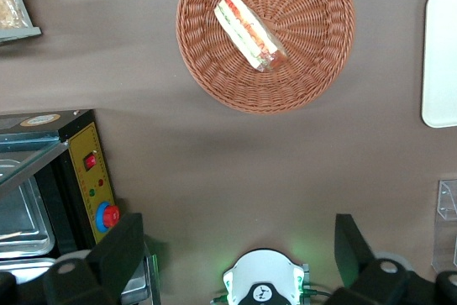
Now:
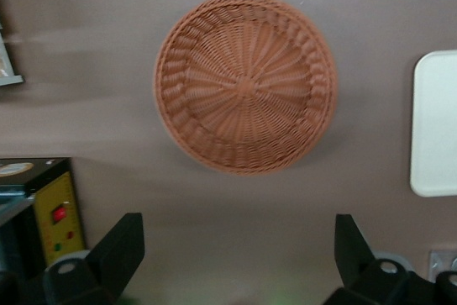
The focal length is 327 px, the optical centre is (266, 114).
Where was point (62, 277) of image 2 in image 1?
on the gripper
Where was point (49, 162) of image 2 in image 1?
[74, 113]
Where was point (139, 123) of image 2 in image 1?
[160, 70]
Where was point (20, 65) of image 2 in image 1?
[37, 16]
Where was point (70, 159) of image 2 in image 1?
[93, 110]
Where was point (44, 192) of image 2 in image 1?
[75, 140]
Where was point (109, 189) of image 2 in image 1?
[134, 138]
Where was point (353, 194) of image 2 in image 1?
[368, 130]
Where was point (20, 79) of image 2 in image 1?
[38, 31]
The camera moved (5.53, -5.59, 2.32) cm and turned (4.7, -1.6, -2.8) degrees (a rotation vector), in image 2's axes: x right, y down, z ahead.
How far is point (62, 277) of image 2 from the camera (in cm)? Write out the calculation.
Same point in image 1: it moves with the camera, so can't triangulate
Depth ≈ 10.0 cm
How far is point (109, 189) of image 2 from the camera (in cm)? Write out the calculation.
Same point in image 1: (134, 138)
Lens distortion: small
With the camera's turn undone = (134, 138) rotated by (-4.7, 1.6, 2.8) degrees = (142, 158)
Disparity in x = 142 − 109 = 33 px
Pixels from centre = 142 − 266 = -124 px
Depth = (focal length × move right − pixels from centre × move ahead) / disparity = (327 × 5.53 − (-124) × 2.32) / 33 = (1808.31 − (-287.68)) / 33 = 2095.99 / 33 = 63.5 cm
